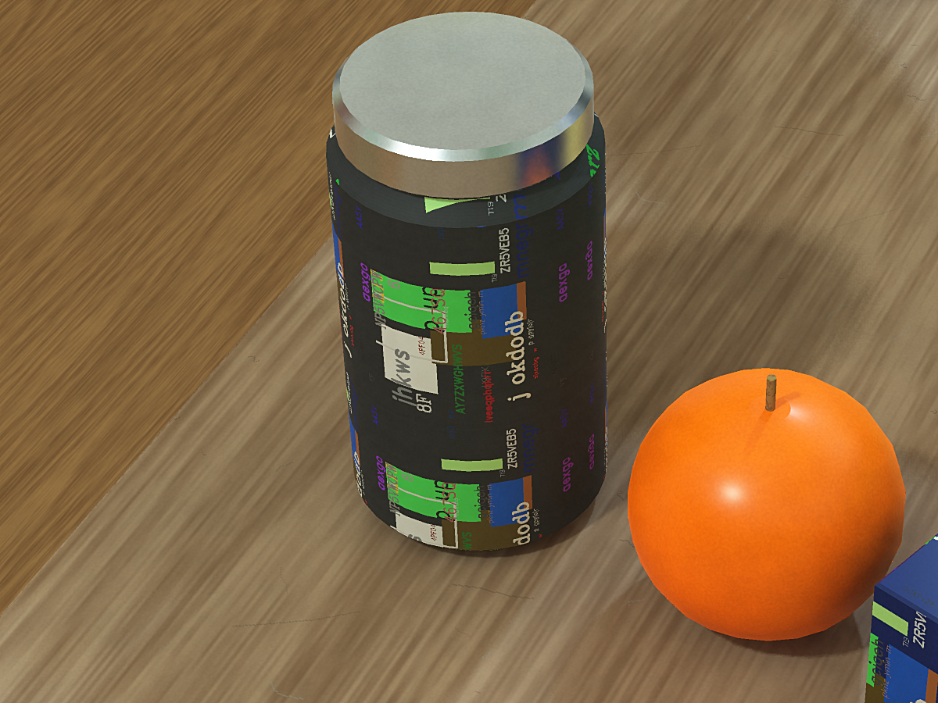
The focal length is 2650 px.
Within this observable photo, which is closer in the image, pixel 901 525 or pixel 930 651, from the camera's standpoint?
pixel 930 651

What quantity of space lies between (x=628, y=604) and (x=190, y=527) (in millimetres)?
125

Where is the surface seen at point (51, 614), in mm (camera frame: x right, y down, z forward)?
(-113, 71, 716)

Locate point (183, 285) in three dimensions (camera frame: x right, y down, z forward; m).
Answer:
(-0.245, -0.057, 2.277)

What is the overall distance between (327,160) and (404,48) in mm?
35

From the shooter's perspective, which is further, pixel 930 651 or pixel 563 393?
pixel 563 393

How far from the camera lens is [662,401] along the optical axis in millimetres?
774

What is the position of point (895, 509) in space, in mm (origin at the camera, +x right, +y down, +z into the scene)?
(108, 40, 673)

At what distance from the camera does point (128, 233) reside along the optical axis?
233.7 centimetres

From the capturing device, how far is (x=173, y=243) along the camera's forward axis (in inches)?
91.49

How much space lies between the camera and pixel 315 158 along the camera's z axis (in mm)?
2414

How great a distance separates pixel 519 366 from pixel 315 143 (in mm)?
1768

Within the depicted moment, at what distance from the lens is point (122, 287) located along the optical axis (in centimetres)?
227.9

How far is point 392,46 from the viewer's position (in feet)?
2.22

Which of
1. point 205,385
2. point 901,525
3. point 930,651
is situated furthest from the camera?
point 205,385

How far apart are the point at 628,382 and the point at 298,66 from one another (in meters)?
1.78

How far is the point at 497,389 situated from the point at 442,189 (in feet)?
0.21

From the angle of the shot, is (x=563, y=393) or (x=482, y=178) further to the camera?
(x=563, y=393)

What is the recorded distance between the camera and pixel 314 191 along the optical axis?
2375mm

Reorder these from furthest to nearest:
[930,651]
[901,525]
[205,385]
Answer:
[205,385] → [901,525] → [930,651]

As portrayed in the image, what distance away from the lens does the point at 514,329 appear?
0.67 m

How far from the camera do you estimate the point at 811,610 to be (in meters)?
0.67

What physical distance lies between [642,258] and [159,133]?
1672 mm
